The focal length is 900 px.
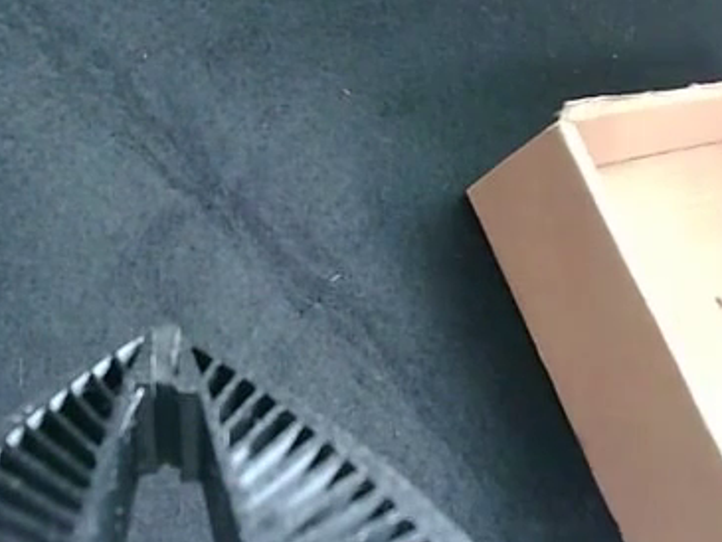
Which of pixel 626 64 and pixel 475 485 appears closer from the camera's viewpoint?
pixel 475 485

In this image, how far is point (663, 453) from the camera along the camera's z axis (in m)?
0.217

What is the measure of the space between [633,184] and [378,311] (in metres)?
0.111

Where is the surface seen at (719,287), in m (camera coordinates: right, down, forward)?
(0.107, 0.005, 0.288)

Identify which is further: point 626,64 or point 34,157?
point 626,64

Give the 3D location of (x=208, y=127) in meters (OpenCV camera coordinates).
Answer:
(-0.036, -0.034, 0.210)

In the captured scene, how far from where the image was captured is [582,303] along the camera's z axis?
22.5 cm

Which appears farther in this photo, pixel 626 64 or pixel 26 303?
pixel 626 64

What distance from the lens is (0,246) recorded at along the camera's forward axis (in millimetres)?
173

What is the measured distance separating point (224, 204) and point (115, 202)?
2.6cm

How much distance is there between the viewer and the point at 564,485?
0.228 m

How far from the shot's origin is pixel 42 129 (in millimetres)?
187

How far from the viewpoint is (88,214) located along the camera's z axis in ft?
0.607

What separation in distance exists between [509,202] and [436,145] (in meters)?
0.027

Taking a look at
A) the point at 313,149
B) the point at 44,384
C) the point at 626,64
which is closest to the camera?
the point at 44,384

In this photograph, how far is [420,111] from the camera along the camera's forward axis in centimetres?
24.9

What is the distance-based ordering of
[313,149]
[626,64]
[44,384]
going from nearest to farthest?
1. [44,384]
2. [313,149]
3. [626,64]

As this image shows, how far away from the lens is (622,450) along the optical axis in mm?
226

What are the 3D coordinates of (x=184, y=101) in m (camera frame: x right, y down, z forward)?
(-0.042, -0.040, 0.209)

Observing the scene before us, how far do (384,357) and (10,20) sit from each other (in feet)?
0.376

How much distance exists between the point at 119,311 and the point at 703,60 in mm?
247

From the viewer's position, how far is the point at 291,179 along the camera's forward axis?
0.217m

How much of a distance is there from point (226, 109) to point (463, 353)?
0.272 ft
